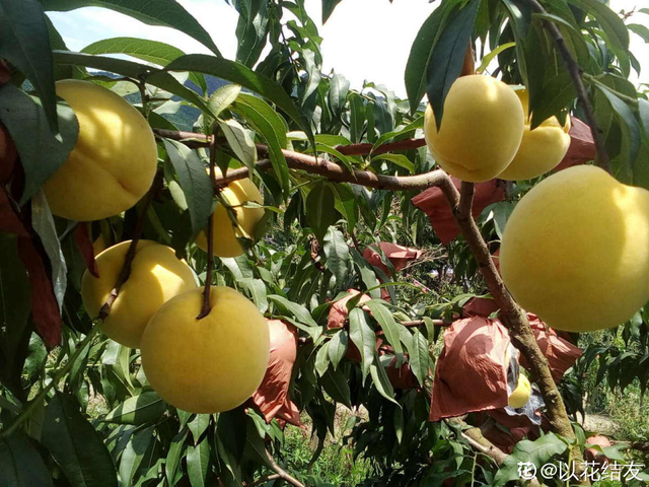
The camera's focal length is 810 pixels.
the tree branch at (474, 241) breadth: 1.6 cm
more distant of the tree branch at (474, 241) / the green leaf at (131, 73): the tree branch
